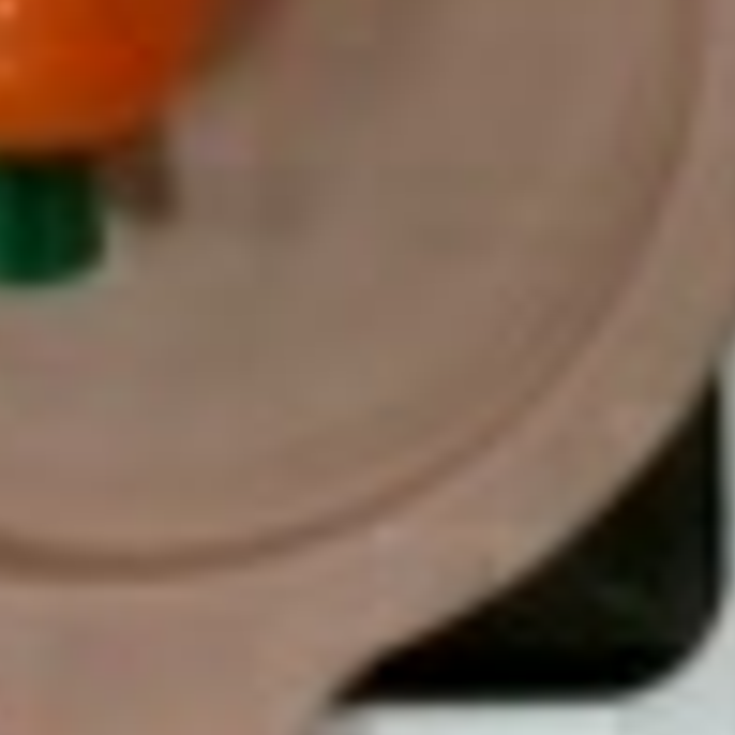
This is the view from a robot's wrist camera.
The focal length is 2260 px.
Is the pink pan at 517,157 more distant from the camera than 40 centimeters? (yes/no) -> No.
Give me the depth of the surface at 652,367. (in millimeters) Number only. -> 196
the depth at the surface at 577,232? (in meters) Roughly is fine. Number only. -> 0.20
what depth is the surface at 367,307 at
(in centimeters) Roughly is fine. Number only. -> 21
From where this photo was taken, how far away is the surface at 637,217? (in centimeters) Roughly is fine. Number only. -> 20
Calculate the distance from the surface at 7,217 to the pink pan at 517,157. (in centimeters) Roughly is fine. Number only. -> 4
